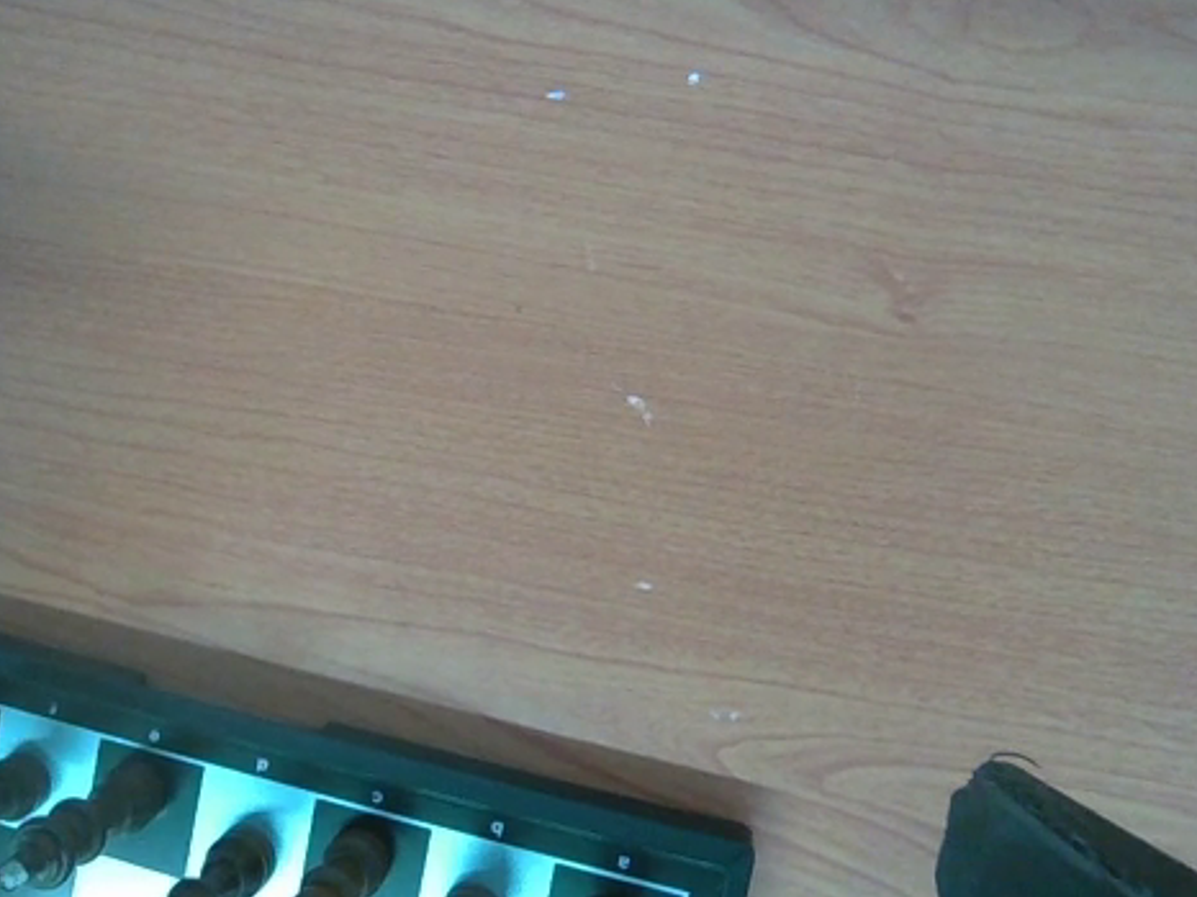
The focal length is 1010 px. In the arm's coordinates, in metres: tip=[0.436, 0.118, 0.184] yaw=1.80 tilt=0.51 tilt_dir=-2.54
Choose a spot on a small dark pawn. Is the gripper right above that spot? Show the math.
Small dark pawn: pixel (237, 867)
Going straight down, the gripper lands at: (604, 596)
Offset right in the picture ≈ -0.087 m
Offset up in the picture ≈ -0.067 m
Picture right, in the arm's axes = (cos(yaw), sin(yaw)) = (cos(1.80), sin(1.80)) = (-0.227, 0.974)
Picture up, in the arm's axes = (-sin(yaw), cos(yaw)) = (-0.974, -0.227)
Move = offset right × picture right + offset up × picture up = -0.087 × (-0.227, 0.974) + (-0.067) × (-0.974, -0.227) = (0.085, -0.070) m
Goal = tip + move = (0.436, 0.118) + (0.085, -0.070) = (0.521, 0.048) m
Length of the move = √(0.085² + (-0.070)²) = 0.110 m
Lined up (within 0.02 m)? 0.110 ≥ 0.02, so no
